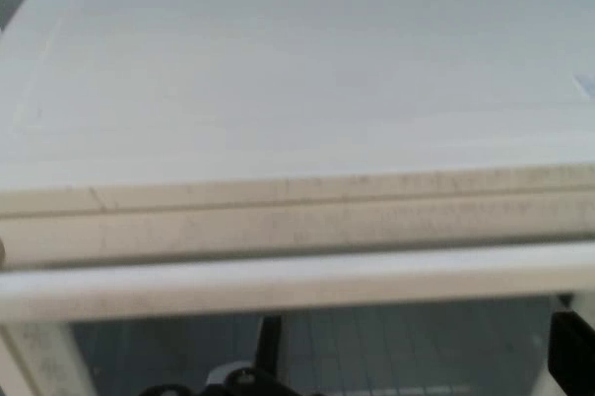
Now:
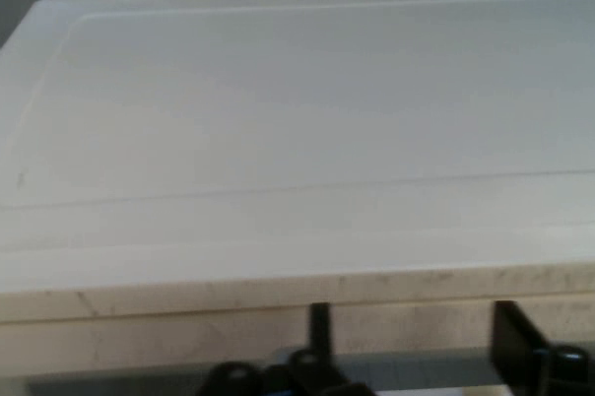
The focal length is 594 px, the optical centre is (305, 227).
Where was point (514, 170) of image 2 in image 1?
[426, 107]
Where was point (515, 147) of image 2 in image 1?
[430, 91]
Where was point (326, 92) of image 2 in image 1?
[285, 50]
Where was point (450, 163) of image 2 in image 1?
[378, 102]
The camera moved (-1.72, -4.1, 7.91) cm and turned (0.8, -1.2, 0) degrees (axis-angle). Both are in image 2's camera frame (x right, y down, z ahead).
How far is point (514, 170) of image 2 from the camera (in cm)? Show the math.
Same point in image 1: (426, 107)
Lens distortion: small
Corrected for the turn = (426, 107) rotated by (-0.8, 1.2, 0) degrees = (439, 115)
Disparity in x = 439 - 514 = -75 px
Pixels from centre = 439 - 305 = 134 px
Depth = (focal length * move right - pixels from centre * move ahead) / disparity = (594 * (-1.72) - 134 * 7.91) / (-75) = (-1021.68 - 1059.94) / (-75) = -2081.62 / (-75) = 27.8 cm
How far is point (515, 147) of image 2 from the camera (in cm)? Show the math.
Same point in image 1: (430, 91)
Lens distortion: small
Corrected for the turn = (430, 91) rotated by (-0.8, 1.2, 0) degrees = (443, 99)
Disparity in x = 443 - 515 = -72 px
Pixels from centre = 443 - 305 = 138 px
Depth = (focal length * move right - pixels from centre * move ahead) / disparity = (594 * (-1.72) - 138 * 7.91) / (-72) = (-1021.68 - 1091.58) / (-72) = -2113.26 / (-72) = 29.4 cm
